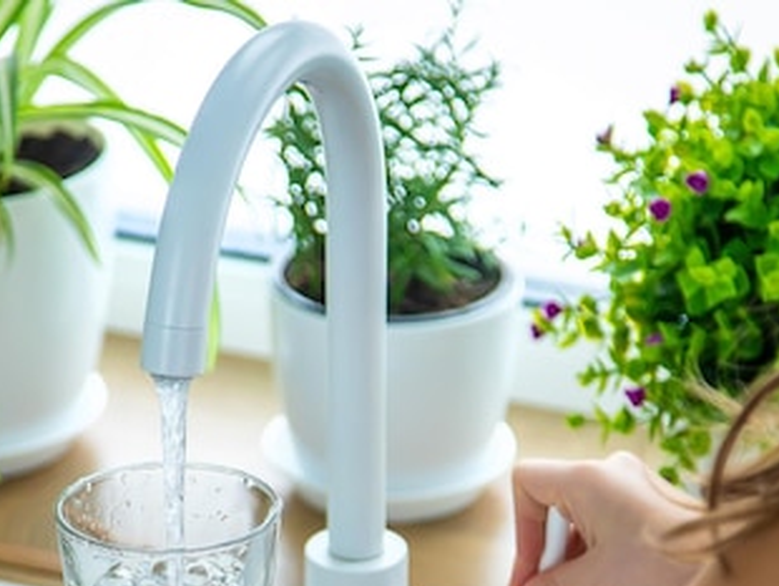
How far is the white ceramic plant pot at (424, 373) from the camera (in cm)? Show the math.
Edges: (277, 262), (503, 475)
Actual size ~ 18.7 cm
Size in the image = sqrt((503 - 277)**2 + (475 - 262)**2) = 311 px
Focal length ~ 2180 px
Depth = focal length * actual size / size in the image = 2180 * 18.7 / 311 = 131.1 cm
